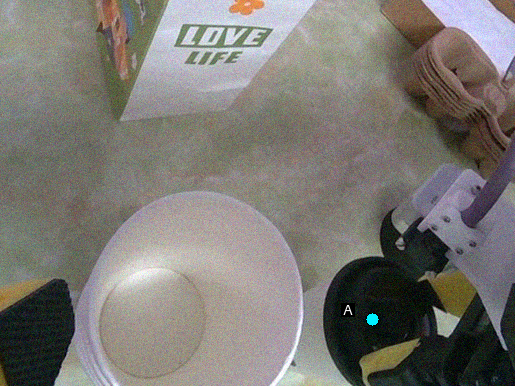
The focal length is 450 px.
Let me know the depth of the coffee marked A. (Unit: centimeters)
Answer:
28.5 cm
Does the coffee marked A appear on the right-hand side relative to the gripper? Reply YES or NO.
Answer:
YES
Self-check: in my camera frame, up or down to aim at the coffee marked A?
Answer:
down
